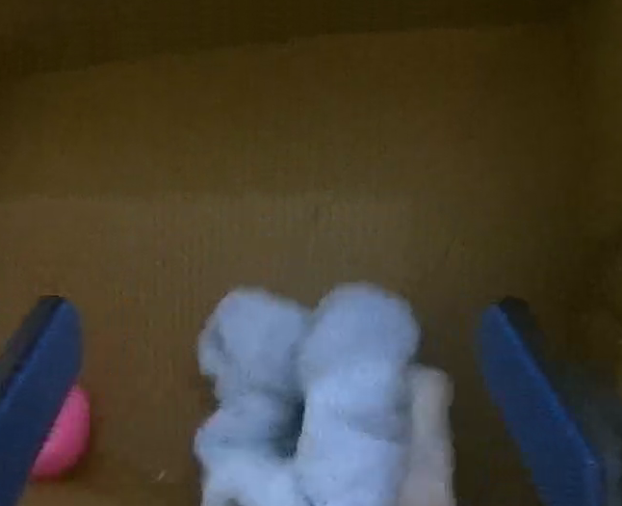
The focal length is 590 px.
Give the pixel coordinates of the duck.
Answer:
(69, 436)

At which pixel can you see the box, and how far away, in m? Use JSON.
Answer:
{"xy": [618, 98], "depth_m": 0.128}

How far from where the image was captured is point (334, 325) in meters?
0.164

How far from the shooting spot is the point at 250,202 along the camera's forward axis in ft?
0.706

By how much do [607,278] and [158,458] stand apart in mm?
173

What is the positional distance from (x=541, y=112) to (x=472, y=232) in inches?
1.85

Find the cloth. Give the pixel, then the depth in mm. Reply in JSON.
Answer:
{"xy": [329, 426], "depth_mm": 152}

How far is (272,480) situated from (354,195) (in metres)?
0.099

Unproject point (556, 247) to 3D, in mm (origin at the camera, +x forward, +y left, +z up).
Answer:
(184, -80, 0)

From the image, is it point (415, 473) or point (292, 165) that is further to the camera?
point (292, 165)

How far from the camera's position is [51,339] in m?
0.100

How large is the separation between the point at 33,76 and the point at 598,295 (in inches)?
9.81

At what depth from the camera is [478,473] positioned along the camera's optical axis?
0.182 meters

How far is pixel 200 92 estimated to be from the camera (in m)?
0.220

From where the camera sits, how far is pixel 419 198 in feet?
0.650

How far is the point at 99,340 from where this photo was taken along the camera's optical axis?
23.3cm

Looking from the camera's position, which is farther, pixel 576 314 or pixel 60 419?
pixel 60 419

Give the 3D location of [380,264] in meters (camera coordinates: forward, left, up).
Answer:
(0.202, -0.024, -0.004)

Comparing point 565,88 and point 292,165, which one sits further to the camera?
point 292,165

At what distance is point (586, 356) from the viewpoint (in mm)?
175
